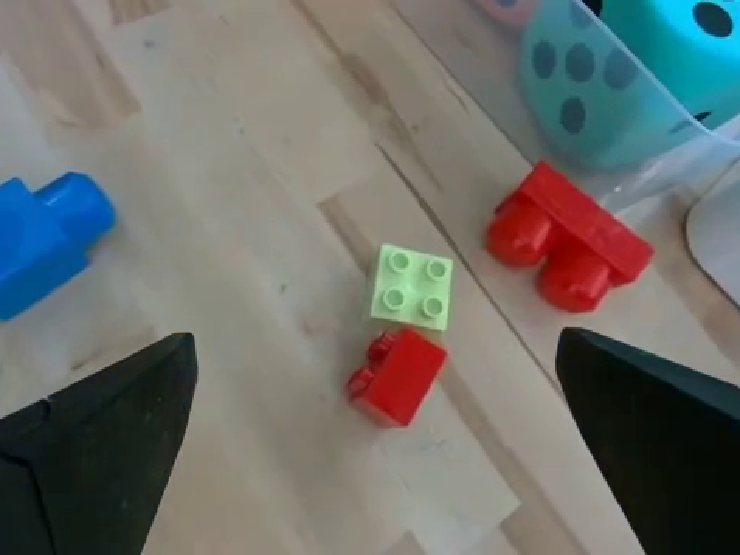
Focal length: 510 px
> Is the blue block located at (5, 247) found to the left or right of the light green block located at (411, 293) in this wrist-cam image?
left
> Versus the red block located at (549, 224), is the blue block located at (5, 247) further right or further left in the image?
left
> Can you tell me whether moving the gripper 0.19 m forward would bring its fingertips beyond the light green block located at (411, 293)? True or false?
true
